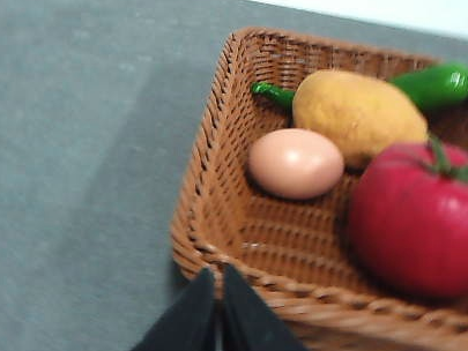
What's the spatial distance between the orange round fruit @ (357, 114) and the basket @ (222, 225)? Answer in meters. roughly 0.13 meters
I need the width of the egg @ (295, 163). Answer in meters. 0.06 meters wide.
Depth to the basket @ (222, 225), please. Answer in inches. 11 inches from the camera.
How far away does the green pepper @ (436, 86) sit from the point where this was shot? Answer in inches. Approximately 15 inches.
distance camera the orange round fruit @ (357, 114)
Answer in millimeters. 336 millimeters, roughly.
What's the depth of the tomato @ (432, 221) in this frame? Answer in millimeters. Around 242 millimeters.
